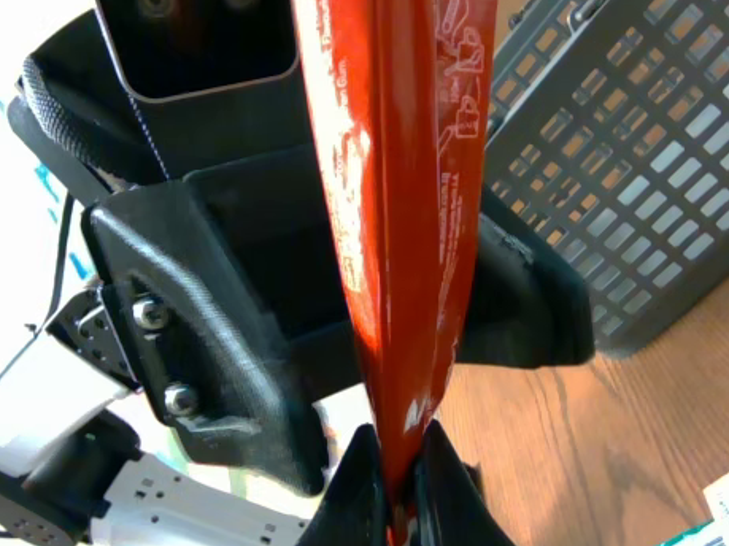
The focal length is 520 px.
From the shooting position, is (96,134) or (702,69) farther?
(702,69)

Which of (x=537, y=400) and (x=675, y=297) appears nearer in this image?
(x=675, y=297)

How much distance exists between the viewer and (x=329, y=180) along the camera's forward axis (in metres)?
0.070

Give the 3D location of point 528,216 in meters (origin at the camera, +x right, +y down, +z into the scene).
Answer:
(0.141, -0.049, 0.439)

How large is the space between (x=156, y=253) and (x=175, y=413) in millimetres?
47

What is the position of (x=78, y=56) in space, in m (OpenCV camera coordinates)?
(-0.095, -0.073, 0.176)

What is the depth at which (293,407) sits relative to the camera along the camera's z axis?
74 millimetres

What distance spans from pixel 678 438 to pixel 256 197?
435mm

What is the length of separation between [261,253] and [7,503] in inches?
13.59

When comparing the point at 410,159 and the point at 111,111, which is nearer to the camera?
the point at 410,159

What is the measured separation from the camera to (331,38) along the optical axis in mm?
63

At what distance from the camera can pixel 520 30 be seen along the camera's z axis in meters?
0.626

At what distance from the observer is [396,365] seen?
73mm

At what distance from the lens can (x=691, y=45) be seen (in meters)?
0.373

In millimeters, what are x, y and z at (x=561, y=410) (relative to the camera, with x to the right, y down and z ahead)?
(220, 154, 565)

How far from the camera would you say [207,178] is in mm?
125

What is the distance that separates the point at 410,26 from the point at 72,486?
1.424ft

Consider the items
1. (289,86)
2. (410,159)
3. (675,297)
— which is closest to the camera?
(410,159)

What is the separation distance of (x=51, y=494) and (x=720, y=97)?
582 mm

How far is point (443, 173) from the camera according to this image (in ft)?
0.236

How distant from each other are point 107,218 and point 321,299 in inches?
2.32

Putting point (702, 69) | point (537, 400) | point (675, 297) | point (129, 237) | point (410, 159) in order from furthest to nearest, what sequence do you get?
point (537, 400) → point (675, 297) → point (702, 69) → point (129, 237) → point (410, 159)

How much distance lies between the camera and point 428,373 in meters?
0.076
